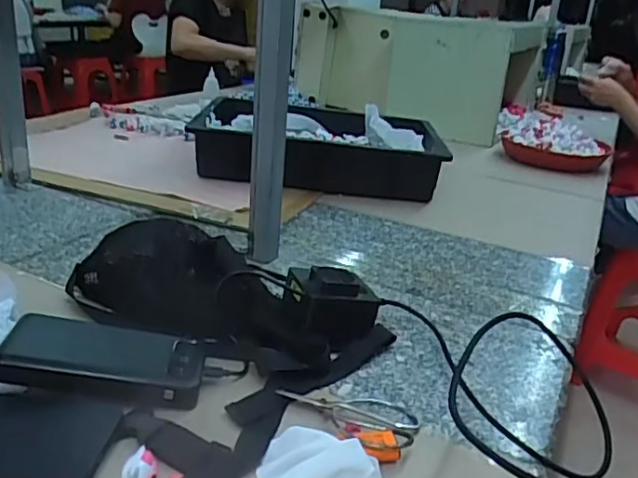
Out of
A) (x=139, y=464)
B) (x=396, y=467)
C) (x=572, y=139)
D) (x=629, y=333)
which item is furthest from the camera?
(x=629, y=333)

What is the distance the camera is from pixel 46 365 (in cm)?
45.7

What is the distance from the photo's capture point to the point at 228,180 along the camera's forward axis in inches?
41.10

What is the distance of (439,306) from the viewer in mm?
690

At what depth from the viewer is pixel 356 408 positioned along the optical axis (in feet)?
1.602

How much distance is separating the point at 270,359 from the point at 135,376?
0.117 meters

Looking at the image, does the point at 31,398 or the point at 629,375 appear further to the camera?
the point at 629,375

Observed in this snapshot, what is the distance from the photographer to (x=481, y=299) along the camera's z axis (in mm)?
728

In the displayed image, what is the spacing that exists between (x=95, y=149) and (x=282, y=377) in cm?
95.5

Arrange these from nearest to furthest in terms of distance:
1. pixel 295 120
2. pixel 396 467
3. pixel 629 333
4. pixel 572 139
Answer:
pixel 396 467 < pixel 295 120 < pixel 572 139 < pixel 629 333

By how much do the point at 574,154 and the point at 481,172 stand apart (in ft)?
0.878

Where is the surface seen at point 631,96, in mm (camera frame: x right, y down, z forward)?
(943, -430, 1793)

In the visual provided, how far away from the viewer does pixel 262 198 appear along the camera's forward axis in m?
0.725

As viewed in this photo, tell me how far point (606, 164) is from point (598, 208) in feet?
0.852

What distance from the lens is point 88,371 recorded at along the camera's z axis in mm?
463

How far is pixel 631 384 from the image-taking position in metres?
1.793

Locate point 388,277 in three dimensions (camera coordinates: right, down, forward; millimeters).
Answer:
(89, 49, 761)

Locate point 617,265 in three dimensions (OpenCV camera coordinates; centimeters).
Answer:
(87.2, 7.8, 174.0)

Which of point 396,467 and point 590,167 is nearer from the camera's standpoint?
point 396,467

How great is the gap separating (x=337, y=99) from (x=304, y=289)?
1.417 m

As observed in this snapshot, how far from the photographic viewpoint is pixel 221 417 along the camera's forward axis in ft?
1.544

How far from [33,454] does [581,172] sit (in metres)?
1.282

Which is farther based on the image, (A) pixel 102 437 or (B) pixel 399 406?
(B) pixel 399 406
